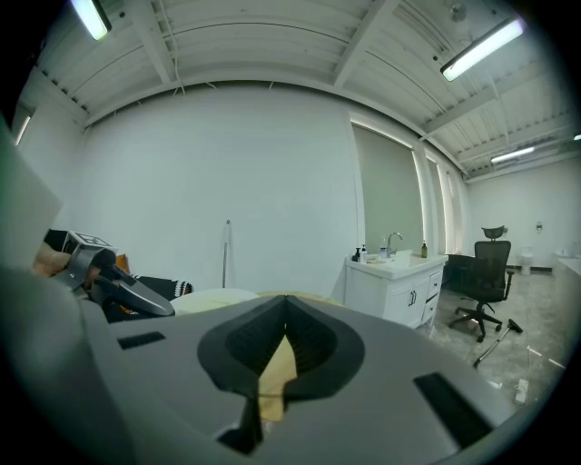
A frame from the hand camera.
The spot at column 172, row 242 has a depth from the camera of 0.921 meters.
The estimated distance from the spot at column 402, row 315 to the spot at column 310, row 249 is 0.891 meters.
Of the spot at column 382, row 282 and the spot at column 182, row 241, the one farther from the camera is the spot at column 182, row 241.
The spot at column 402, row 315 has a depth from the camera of 0.746 meters.
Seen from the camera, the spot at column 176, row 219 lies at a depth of 0.933 meters.
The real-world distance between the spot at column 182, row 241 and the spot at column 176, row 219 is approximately 0.189 meters.
